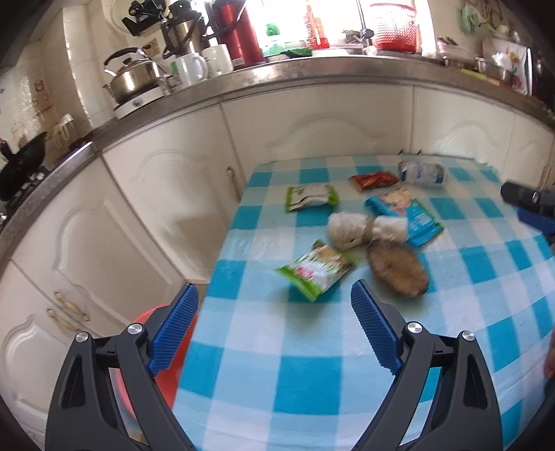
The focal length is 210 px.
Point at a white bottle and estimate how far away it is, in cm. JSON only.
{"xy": [421, 173], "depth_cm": 28.3}
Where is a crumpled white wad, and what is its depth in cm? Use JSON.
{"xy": [346, 229], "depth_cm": 23.1}
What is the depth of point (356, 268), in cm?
22.4
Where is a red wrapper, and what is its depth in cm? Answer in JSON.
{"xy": [374, 180], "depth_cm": 31.4}
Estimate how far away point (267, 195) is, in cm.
36.4
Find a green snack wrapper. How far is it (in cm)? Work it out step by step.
Location: (316, 270)
Edges: (307, 253), (334, 283)
Size in the image = √((334 − 307)² + (283 − 253)²) = 40 px
True size ≈ 4.2 cm
Distance = focal length × true size / size in the image = 210 × 4.2 / 40 = 22.1 cm
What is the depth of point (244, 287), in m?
0.23
